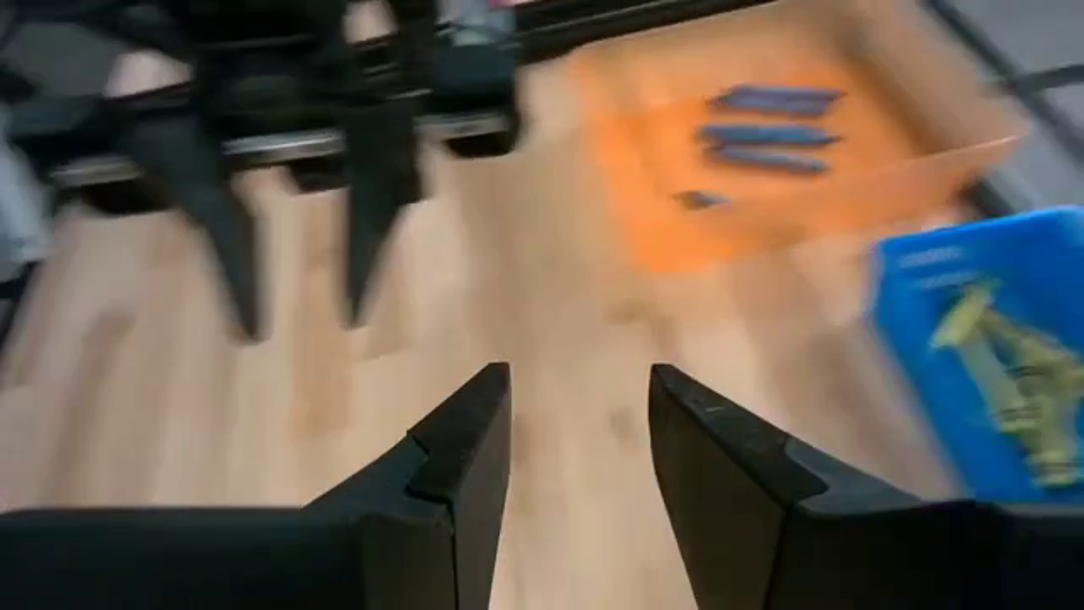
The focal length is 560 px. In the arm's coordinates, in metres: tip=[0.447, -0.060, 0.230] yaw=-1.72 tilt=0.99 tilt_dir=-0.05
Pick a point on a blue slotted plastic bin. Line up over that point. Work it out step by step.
Blue slotted plastic bin: at (1022, 251)
Going straight down, the gripper lands at: (619, 583)
Error right in the image ~ 0.254 m
Error up in the image ~ 0.168 m
Image right, in the arm's axes = (cos(yaw), sin(yaw)) = (cos(-1.72), sin(-1.72)) = (-0.149, -0.989)
Image up, in the arm's axes = (-sin(yaw), cos(yaw)) = (0.989, -0.149)
Move = error right * image right + error up * image up = 0.254 * (-0.149, -0.989) + 0.168 * (0.989, -0.149) = (0.128, -0.276) m
New position = tip + move = (0.447, -0.060) + (0.128, -0.276) = (0.575, -0.336) m
Distance to move = sqrt(0.128**2 + (-0.276)**2) = 0.304 m
Lined up before moving (within 0.02 m)? 0.304 >= 0.02, so no
